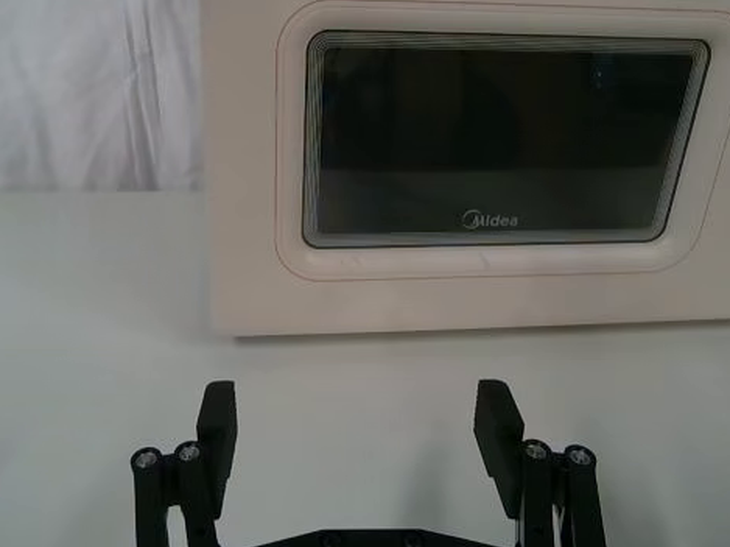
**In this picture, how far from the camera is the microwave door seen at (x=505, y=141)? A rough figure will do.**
35 cm.

